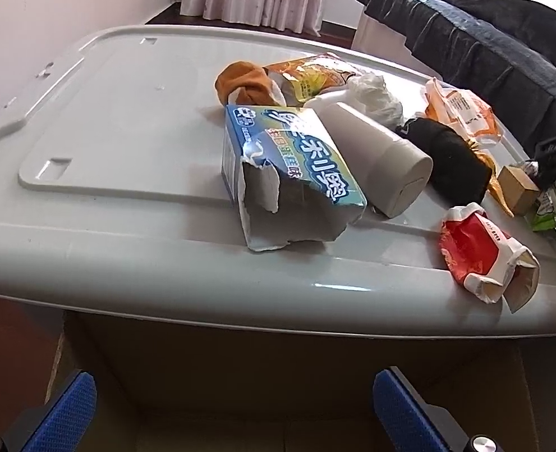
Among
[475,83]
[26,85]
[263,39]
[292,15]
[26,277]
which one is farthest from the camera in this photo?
[292,15]

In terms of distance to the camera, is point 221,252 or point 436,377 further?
point 436,377

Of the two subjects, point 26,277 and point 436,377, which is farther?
point 436,377

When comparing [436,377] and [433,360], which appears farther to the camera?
[436,377]

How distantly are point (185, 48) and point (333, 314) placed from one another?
0.377 meters

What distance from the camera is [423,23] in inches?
29.05

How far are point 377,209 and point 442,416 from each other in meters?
0.164

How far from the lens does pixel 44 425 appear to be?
0.202 feet

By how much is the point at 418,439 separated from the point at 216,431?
1.327 feet

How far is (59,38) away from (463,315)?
99.9 cm

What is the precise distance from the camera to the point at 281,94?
0.892ft

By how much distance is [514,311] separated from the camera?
17.8 cm

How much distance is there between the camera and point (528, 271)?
16.3 centimetres

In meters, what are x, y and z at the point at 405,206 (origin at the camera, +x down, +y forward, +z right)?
(-0.015, 0.224, 0.087)

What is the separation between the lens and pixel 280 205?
0.535 feet

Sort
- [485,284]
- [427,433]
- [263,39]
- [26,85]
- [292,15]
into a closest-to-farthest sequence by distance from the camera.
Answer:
[427,433], [485,284], [26,85], [263,39], [292,15]

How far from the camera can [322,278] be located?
0.172 meters

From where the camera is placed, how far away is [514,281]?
0.173 metres

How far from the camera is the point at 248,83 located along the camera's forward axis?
254 millimetres

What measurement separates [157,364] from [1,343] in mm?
381

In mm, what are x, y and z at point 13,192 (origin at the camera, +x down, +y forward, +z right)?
(-29, 176, -169)

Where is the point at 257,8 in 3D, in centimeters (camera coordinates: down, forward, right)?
(-125.4, 169.4, -7.2)

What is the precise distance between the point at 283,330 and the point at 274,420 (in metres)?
0.329
